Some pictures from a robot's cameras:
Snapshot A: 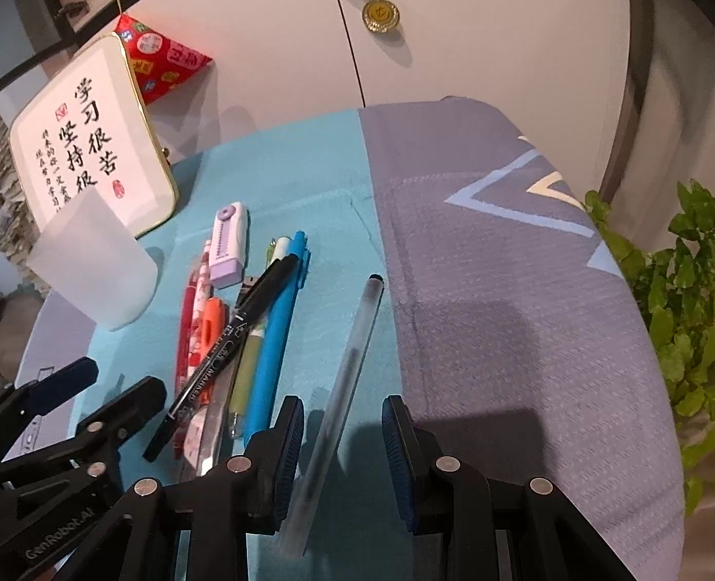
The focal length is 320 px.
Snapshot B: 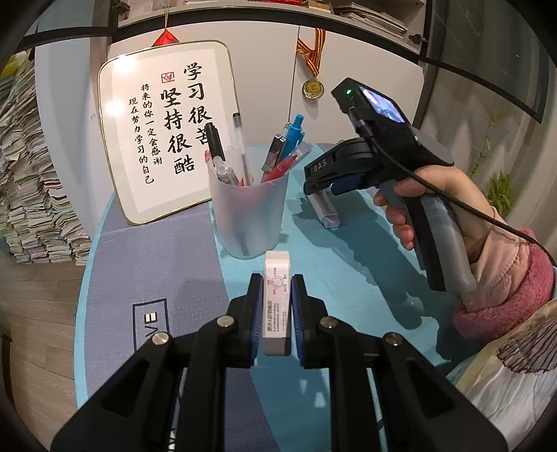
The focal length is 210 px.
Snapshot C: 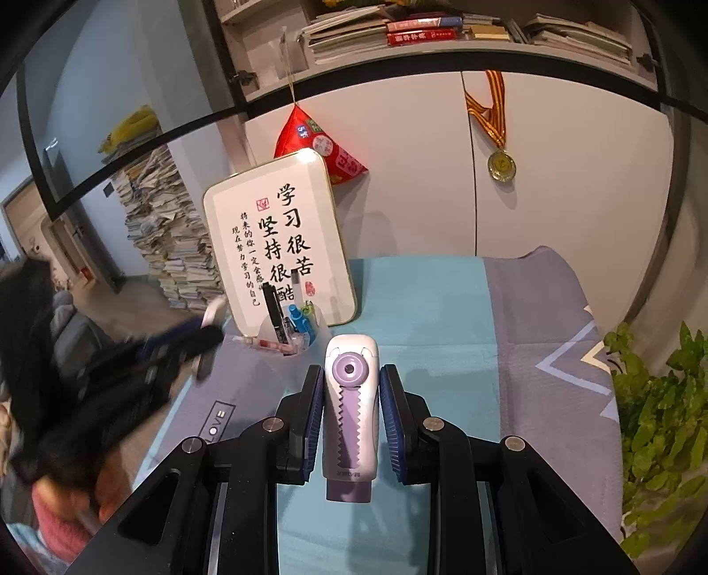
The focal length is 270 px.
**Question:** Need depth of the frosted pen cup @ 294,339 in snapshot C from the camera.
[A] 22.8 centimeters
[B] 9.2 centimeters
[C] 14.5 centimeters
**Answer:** A

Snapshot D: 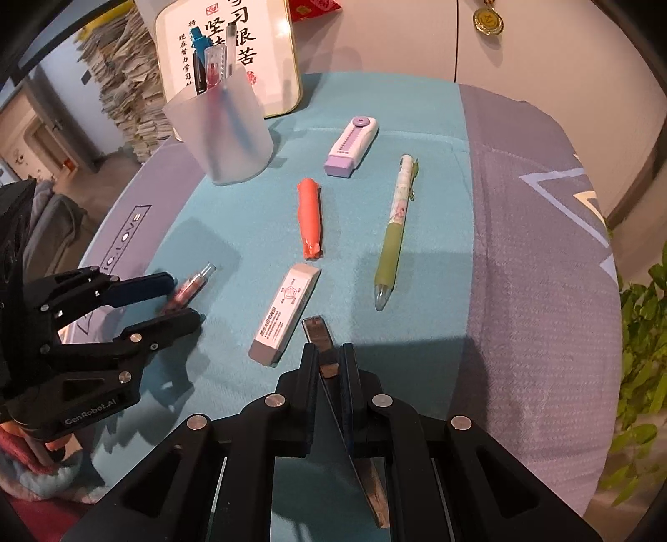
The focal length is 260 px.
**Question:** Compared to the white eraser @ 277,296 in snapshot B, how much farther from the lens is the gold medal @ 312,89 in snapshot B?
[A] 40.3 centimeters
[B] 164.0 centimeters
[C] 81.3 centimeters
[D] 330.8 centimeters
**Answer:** A

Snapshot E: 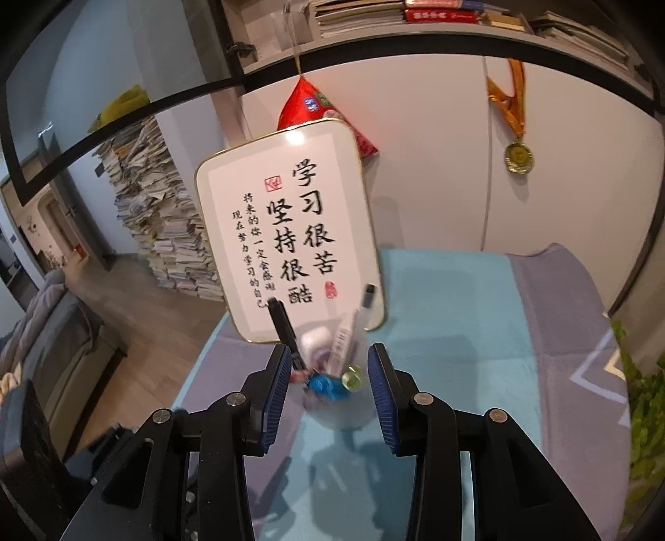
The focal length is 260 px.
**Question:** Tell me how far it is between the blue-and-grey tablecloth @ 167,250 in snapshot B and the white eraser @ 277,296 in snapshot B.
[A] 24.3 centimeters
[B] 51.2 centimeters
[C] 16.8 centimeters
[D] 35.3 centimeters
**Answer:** C

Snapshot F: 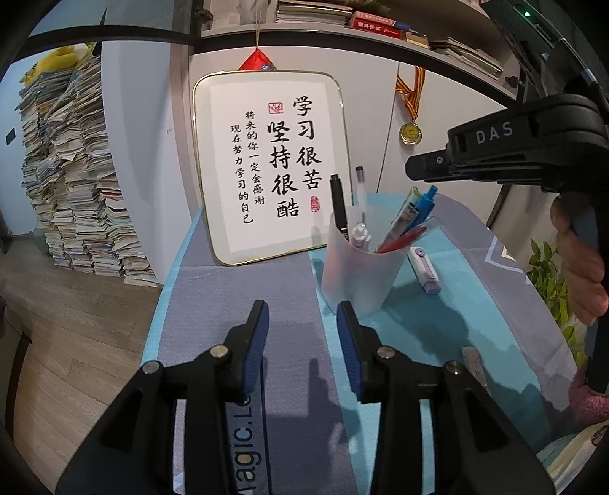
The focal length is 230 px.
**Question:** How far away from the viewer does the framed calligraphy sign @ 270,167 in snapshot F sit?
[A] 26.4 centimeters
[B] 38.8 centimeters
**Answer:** A

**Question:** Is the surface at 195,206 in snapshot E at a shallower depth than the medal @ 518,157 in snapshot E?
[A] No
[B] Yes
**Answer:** A

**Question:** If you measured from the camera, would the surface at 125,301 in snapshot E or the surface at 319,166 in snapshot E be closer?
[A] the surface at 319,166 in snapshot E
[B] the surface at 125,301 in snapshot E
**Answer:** A

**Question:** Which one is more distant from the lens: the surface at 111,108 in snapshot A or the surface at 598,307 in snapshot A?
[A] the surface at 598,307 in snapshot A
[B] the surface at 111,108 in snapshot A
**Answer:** B

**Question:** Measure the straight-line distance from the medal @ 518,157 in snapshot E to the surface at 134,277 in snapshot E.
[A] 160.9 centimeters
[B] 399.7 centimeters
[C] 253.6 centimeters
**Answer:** C

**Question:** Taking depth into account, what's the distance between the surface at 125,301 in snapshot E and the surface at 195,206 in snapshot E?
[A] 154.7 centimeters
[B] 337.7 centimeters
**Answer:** A

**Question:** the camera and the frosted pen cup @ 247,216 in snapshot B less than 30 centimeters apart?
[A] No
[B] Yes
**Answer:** B

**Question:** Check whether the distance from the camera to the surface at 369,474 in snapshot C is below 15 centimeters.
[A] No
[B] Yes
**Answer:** B

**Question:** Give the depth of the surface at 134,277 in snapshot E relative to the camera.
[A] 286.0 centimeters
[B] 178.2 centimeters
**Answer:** B

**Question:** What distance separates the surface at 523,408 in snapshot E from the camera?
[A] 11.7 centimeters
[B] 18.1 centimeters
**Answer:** B

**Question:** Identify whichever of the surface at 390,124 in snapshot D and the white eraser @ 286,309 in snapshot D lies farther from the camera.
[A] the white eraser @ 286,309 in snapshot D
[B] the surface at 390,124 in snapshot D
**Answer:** B

